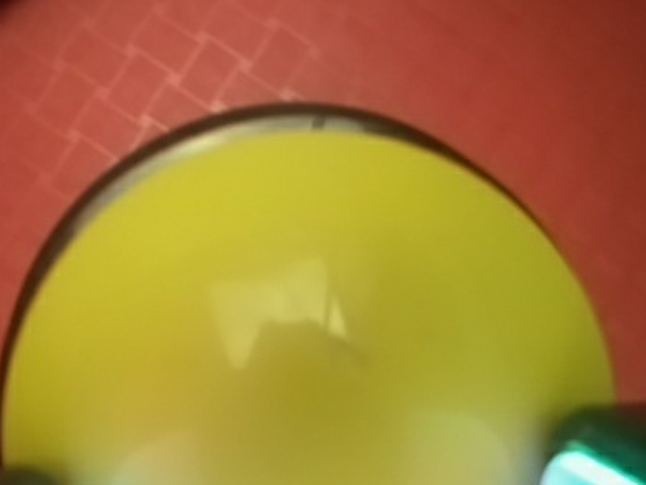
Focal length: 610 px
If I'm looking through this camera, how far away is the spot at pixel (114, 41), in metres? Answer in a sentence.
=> Seen from the camera, the spot at pixel (114, 41) lies at a depth of 0.098 m.
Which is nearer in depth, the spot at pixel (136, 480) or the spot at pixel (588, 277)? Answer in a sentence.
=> Of the spot at pixel (588, 277) and the spot at pixel (136, 480), the one nearer the lens is the spot at pixel (136, 480).
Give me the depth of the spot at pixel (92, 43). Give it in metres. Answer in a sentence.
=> The estimated depth of the spot at pixel (92, 43) from the camera is 0.097 m.
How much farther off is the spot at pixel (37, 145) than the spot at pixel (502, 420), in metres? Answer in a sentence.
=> How much farther the spot at pixel (37, 145) is than the spot at pixel (502, 420) from the camera: 0.030 m.
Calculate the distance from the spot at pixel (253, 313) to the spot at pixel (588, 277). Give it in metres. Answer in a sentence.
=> The straight-line distance between the spot at pixel (253, 313) and the spot at pixel (588, 277) is 0.069 m.
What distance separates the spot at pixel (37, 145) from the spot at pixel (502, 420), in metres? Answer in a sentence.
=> The direct distance between the spot at pixel (37, 145) and the spot at pixel (502, 420) works out to 0.080 m.
